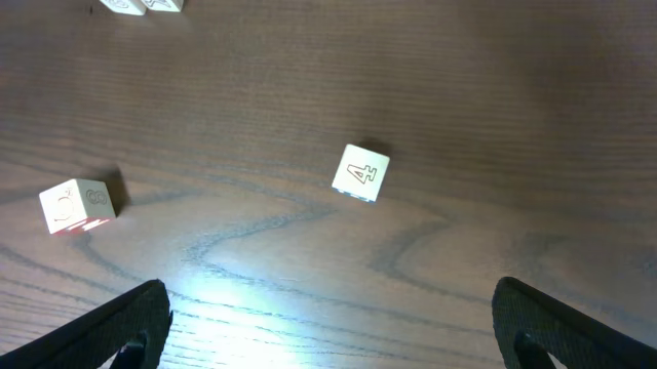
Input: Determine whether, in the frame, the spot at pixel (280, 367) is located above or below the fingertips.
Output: below
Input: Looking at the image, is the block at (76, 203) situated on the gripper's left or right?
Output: left
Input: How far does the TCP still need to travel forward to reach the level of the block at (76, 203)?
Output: 130 millimeters
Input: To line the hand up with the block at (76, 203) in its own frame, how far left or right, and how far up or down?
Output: 174 millimeters to the left, then 37 millimeters down
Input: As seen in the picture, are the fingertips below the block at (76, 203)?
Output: yes
